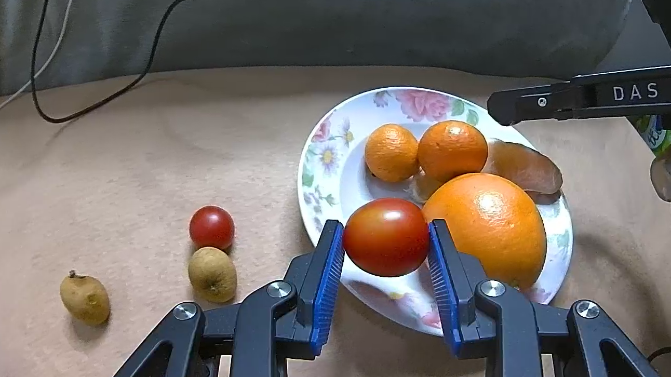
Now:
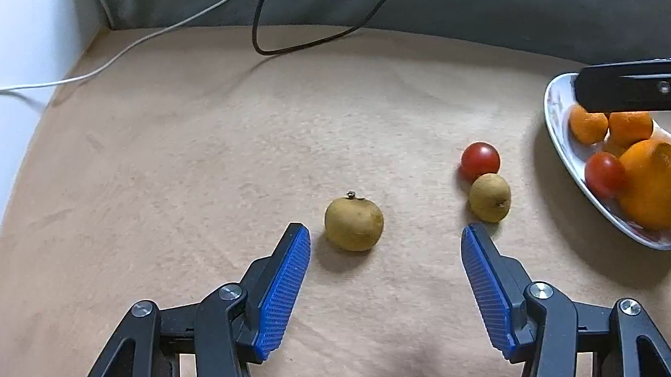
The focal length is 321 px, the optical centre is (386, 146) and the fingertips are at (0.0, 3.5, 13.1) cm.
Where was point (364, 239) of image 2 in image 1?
[85, 316]
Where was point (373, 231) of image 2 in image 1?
[88, 309]
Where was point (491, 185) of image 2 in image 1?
[200, 263]
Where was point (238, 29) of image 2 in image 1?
[61, 91]
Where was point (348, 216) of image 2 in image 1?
[67, 295]
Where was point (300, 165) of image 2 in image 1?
[67, 237]
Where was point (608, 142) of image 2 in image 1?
[423, 176]
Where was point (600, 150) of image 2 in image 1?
[415, 187]
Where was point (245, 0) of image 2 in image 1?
[61, 61]
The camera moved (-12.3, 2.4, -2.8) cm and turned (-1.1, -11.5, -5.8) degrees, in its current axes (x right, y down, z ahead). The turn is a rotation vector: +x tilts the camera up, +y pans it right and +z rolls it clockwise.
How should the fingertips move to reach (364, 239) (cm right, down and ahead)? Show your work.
Same point in image 1: (85, 316)
Lens distortion: too large to triangulate
Depth ≈ 14.4 cm
Right of the camera = (x - centre x) × depth / focal length = (364 - 386) × 14.4 / 321 = -1.0 cm
Down from the camera = (y - centre y) × depth / focal length = (239 - 146) × 14.4 / 321 = 4.2 cm
Offset = (right, down, depth) - fingertips = (-1.0, 4.2, 14.4) - (0.0, 3.5, 13.1) = (-1.0, 0.7, 1.3) cm
Between the fingers? maybe
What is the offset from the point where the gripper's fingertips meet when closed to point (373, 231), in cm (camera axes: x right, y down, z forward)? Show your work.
Same point in image 1: (88, 309)
Lens distortion: too large to triangulate
Depth ≈ 14.4 cm
Right of the camera = (x - centre x) × depth / focal length = (373 - 386) × 14.4 / 321 = -0.6 cm
Down from the camera = (y - centre y) × depth / focal length = (231 - 146) × 14.4 / 321 = 3.8 cm
Offset = (right, down, depth) - fingertips = (-0.6, 3.8, 14.4) - (0.0, 3.5, 13.1) = (-0.6, 0.3, 1.3) cm
Between the fingers? maybe
